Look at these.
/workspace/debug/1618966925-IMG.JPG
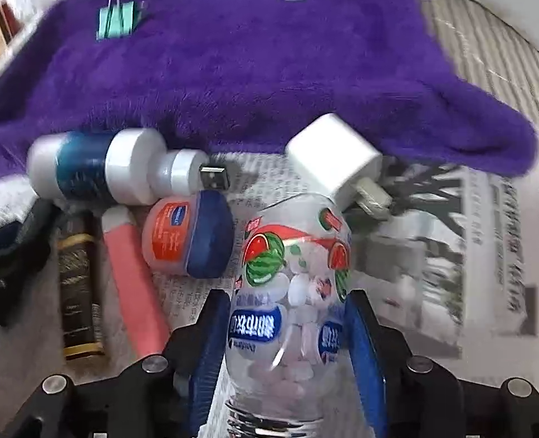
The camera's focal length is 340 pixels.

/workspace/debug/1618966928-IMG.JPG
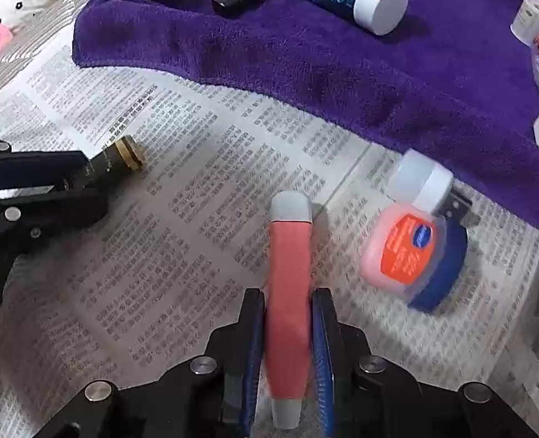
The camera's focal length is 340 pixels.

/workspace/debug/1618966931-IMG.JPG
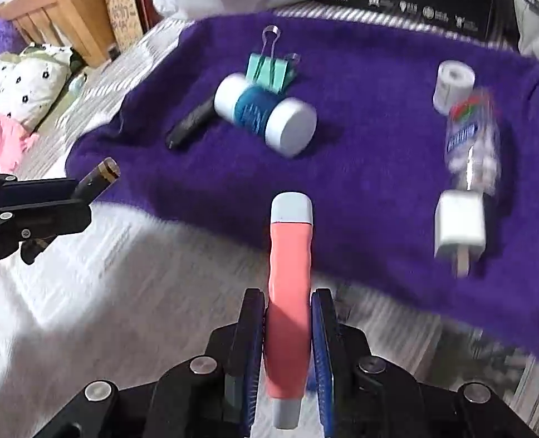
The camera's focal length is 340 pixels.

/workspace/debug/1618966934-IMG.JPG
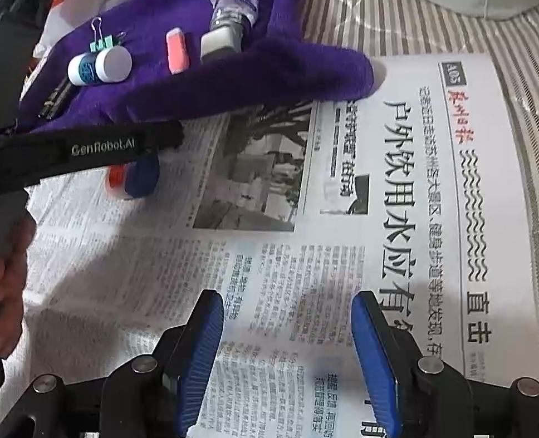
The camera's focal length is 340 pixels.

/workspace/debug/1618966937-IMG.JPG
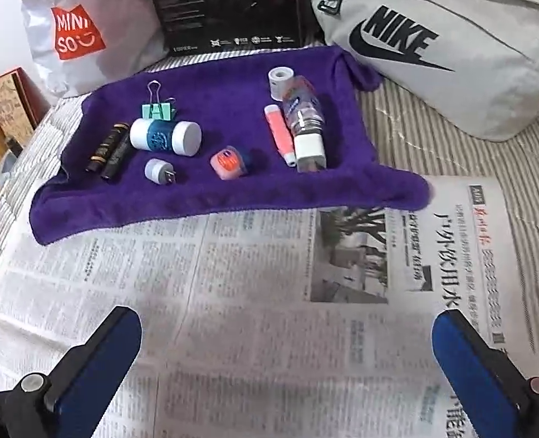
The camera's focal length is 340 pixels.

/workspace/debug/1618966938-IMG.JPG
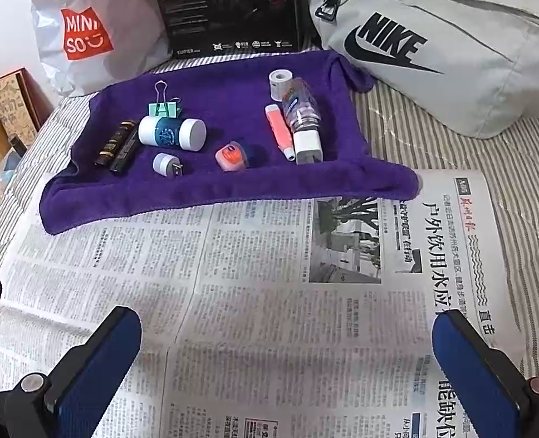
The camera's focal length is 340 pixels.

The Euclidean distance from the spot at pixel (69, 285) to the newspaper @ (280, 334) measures 220 mm.
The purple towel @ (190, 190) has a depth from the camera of 321 mm.
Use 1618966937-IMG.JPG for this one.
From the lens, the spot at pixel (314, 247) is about 280 mm away.
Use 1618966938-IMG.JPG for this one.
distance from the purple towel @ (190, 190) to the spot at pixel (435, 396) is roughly 277 mm
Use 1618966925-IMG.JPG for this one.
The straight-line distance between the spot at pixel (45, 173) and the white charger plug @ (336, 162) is 137 mm.
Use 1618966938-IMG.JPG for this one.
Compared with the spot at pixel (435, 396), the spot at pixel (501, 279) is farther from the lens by 40 mm.
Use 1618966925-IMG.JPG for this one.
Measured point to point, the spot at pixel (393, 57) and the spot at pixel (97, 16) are 282 mm apart.
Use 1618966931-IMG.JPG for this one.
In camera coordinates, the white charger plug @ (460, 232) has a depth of 156 mm.
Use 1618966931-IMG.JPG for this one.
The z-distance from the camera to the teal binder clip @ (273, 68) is 269 mm.
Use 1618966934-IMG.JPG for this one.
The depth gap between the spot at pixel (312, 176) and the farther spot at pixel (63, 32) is 227 mm.
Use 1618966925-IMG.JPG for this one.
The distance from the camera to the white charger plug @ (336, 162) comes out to 126 mm.
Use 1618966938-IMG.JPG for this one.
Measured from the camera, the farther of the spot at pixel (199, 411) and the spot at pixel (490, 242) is the spot at pixel (490, 242).
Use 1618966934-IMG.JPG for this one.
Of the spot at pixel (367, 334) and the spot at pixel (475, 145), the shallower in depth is the spot at pixel (367, 334).
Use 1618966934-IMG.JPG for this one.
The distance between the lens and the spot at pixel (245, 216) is 183 mm.
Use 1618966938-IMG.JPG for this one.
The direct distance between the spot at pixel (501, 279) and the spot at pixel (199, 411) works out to 269 mm.
